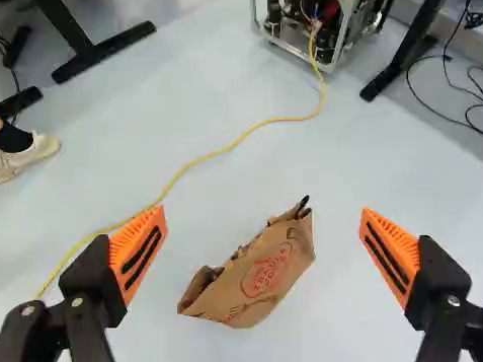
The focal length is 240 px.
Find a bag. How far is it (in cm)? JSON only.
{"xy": [264, 276], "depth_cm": 65.1}
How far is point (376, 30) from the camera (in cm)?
126.5
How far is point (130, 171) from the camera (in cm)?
97.7
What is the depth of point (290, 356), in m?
0.705
